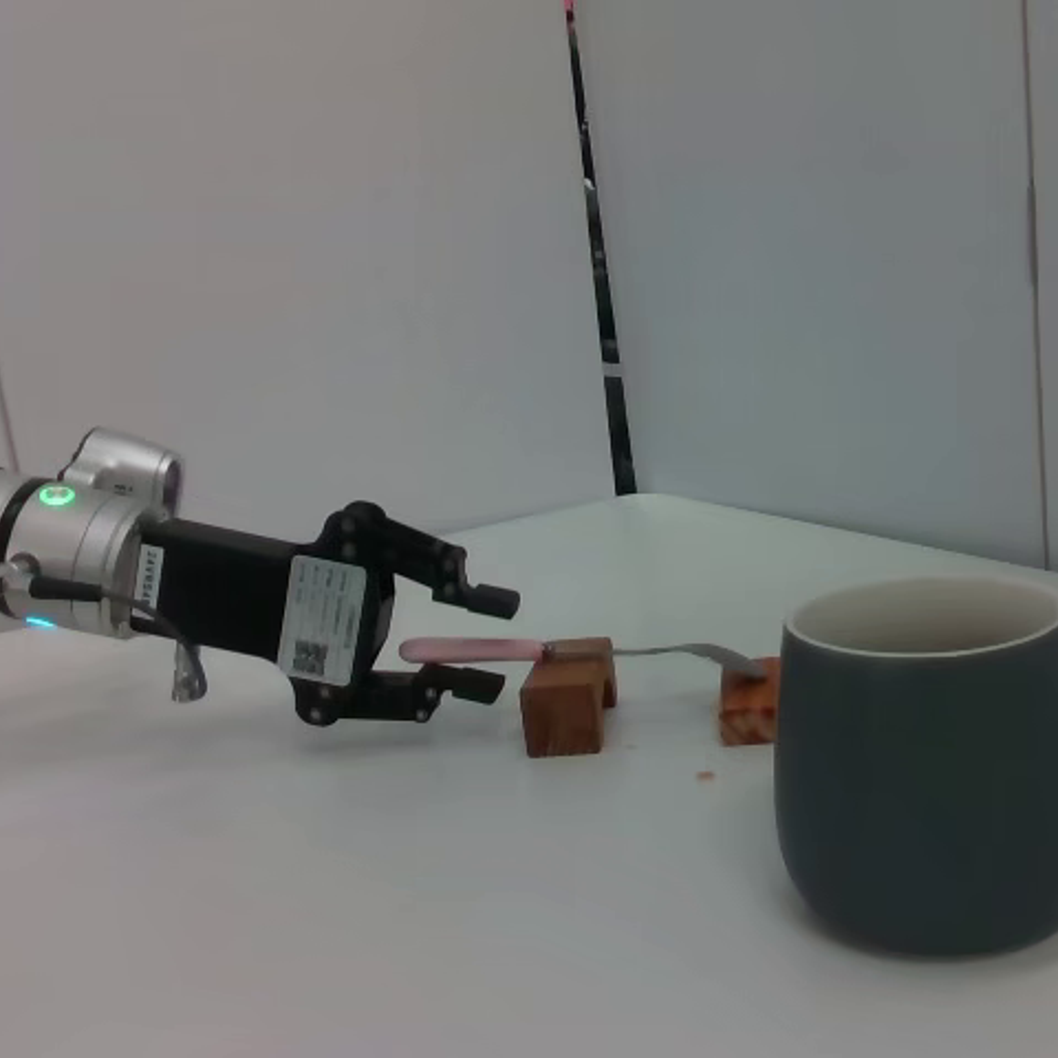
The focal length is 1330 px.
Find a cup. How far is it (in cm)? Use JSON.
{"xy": [946, 803], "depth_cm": 35.1}
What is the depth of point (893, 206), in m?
0.75
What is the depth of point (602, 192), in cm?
98.3
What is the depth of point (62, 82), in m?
0.79
